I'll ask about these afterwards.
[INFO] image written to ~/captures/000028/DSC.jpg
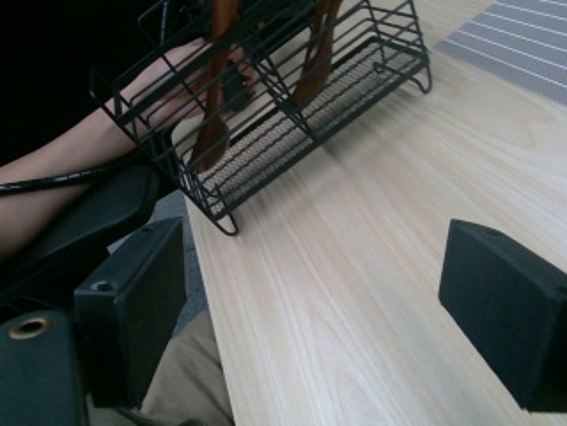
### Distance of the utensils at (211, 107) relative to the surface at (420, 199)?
About 15.5 cm apart.

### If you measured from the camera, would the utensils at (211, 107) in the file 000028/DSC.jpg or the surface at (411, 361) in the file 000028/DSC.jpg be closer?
Looks like the surface at (411, 361) in the file 000028/DSC.jpg.

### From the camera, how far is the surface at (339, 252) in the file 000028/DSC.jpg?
The surface at (339, 252) in the file 000028/DSC.jpg sits about 25.6 cm away.

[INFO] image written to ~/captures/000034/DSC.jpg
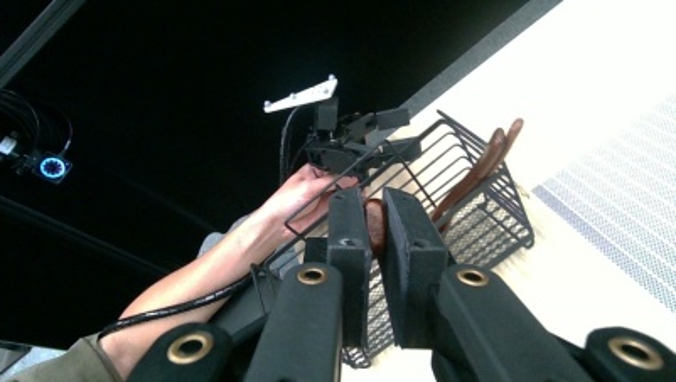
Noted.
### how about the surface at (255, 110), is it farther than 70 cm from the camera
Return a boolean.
True

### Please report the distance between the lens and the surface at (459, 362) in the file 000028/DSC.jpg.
Maybe 18.3 cm.

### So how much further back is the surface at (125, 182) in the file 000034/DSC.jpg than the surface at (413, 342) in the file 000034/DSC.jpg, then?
109.8 cm, approximately.

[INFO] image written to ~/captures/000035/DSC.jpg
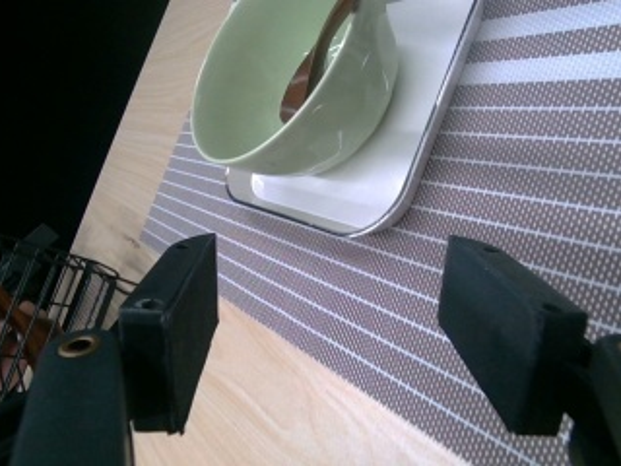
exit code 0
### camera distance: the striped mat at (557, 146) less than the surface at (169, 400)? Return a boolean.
False

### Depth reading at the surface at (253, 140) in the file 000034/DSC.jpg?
Approximately 121.1 cm.

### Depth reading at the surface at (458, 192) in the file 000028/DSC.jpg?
Depth: 23.9 cm.

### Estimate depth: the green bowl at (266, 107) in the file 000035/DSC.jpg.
26.9 cm.

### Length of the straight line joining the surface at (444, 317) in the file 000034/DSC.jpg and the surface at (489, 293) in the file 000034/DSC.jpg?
roughly 1.0 cm

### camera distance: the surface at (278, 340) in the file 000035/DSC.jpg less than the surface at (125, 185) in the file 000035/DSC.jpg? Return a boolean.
True

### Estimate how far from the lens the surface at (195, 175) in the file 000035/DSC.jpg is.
The depth is 36.8 cm.

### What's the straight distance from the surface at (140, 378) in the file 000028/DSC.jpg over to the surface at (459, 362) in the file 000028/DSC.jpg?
Somewhere around 16.2 cm.

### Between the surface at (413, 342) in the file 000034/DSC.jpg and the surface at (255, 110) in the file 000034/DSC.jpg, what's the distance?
Estimated: 112.4 cm.

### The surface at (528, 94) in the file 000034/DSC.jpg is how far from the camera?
It's about 42.6 cm away.

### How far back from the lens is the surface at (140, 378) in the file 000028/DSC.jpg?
7.2 cm.

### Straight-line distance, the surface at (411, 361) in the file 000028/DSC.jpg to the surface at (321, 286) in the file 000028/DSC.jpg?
Estimated: 7.2 cm.

